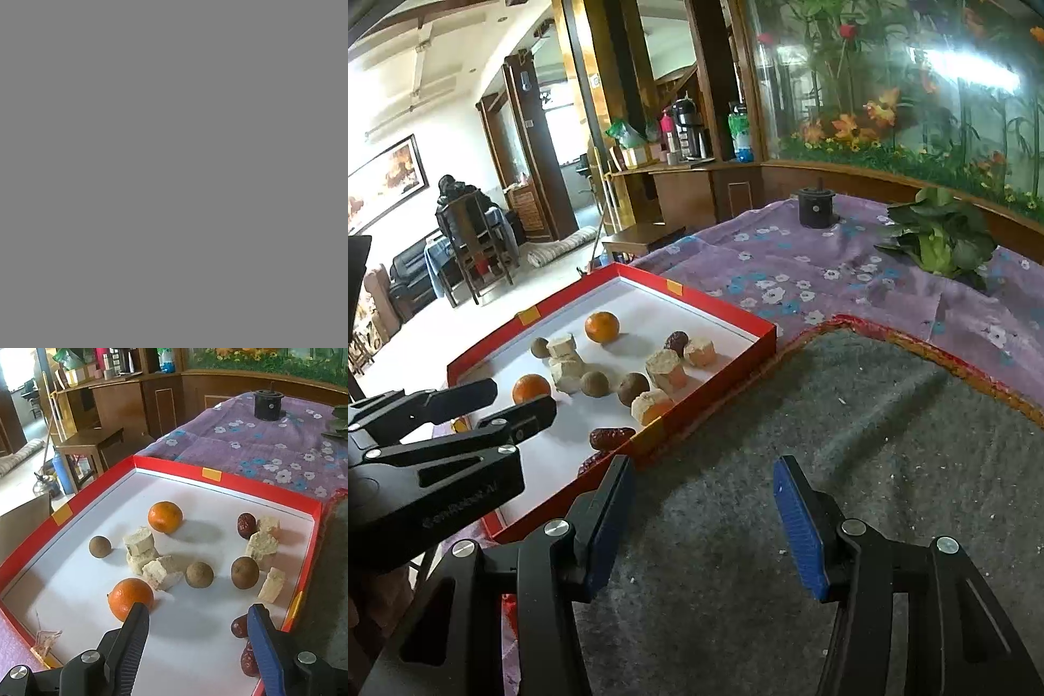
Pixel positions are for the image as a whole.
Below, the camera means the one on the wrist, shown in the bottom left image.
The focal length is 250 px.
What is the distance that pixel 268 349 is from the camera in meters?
1.05

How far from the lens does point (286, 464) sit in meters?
0.35

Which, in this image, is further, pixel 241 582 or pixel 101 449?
pixel 101 449

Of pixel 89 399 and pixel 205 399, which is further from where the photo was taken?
pixel 89 399

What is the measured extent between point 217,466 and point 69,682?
1.111 feet

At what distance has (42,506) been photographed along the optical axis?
859mm

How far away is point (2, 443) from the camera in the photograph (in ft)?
9.49

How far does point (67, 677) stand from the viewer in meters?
0.06

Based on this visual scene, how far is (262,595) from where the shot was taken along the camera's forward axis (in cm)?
17.5

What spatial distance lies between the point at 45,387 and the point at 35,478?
88.8 cm

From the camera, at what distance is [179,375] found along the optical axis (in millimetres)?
1325

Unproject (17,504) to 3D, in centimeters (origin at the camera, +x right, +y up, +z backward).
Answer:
(-134.5, 18.8, -186.8)

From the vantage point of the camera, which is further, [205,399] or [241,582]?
[205,399]

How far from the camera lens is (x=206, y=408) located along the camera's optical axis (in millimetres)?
1411

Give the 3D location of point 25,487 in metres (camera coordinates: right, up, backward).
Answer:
(-1.402, 0.354, -2.072)

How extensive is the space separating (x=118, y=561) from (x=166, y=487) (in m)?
0.12

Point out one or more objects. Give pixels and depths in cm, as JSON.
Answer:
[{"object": "dark wood sideboard", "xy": [118, 394], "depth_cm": 143.0}, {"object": "purple flowered tablecloth", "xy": [241, 447], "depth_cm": 40.2}, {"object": "red tray", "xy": [310, 545], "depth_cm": 20.2}]

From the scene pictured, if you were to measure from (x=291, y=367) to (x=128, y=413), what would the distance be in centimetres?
100.8
